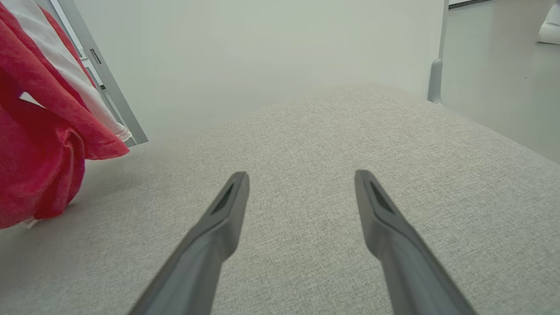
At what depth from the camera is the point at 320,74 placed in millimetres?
779

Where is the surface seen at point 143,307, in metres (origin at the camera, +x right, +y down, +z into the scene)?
(-0.029, 0.032, 0.057)

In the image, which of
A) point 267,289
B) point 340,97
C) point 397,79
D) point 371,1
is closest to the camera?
point 267,289

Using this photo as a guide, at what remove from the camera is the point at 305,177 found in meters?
0.280

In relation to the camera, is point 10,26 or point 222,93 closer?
point 10,26

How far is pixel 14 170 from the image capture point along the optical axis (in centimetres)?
24.9

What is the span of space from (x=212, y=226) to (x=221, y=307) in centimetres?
13.8

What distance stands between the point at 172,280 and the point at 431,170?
0.259 meters

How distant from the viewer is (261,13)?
665 millimetres

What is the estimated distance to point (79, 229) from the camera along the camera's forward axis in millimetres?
281

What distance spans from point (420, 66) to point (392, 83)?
11.0cm

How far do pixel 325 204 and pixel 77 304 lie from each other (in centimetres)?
21.6

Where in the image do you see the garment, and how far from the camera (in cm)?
[13,148], 24.7 cm

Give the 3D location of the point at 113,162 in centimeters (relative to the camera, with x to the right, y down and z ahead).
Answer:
(-24.5, 0.7, 40.0)

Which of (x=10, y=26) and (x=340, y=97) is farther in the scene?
(x=340, y=97)

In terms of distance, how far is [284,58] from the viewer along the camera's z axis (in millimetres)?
733

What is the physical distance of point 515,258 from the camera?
171mm

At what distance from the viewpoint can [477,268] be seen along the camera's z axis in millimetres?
172
